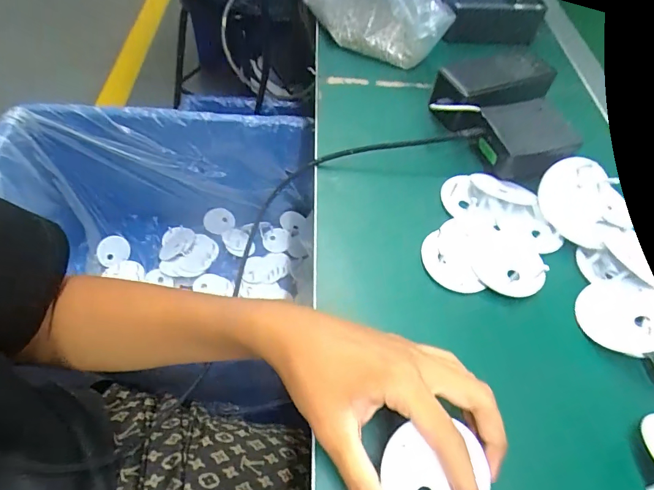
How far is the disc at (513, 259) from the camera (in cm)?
34.3
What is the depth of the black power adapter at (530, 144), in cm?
39.7
